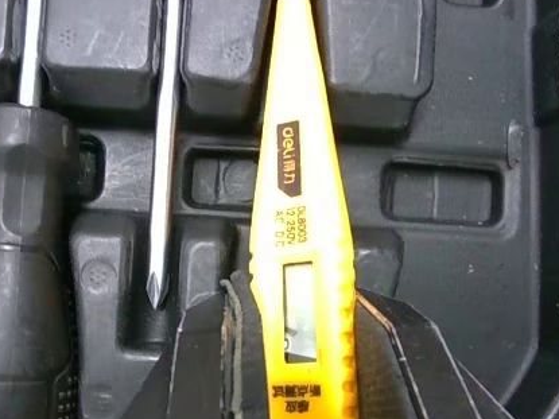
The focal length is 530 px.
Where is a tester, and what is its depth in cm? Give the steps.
Location: (294, 163)
Endpoints: (252, 288), (353, 282)
Size in pixels = √((353 - 252)² + (288 - 282)²) = 101 px
Physical size ≈ 1.8 cm
Distance = focal length · physical size / size in pixels = 530 · 1.8 / 101 = 9.4 cm
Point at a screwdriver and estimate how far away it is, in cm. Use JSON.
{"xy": [6, 350], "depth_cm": 9.7}
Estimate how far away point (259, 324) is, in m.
0.084
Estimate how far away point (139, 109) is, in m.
0.108
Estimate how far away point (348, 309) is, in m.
0.090
